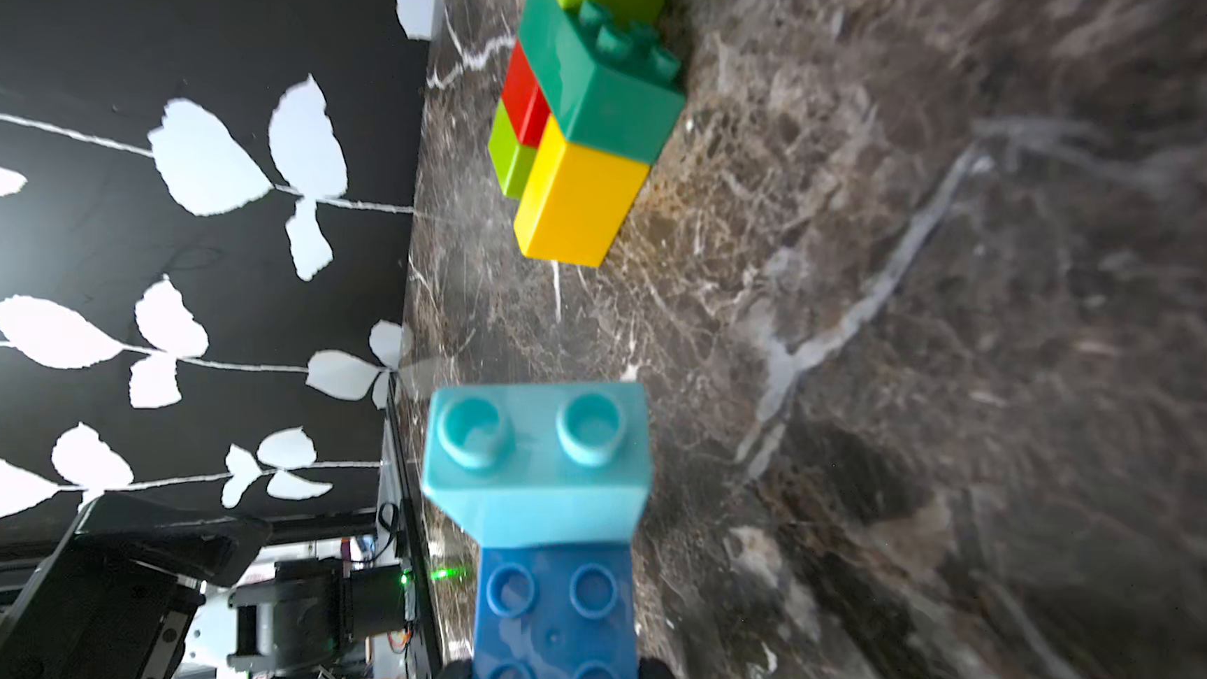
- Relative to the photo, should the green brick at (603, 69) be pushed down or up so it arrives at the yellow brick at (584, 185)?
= down
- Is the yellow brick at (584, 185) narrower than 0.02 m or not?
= no
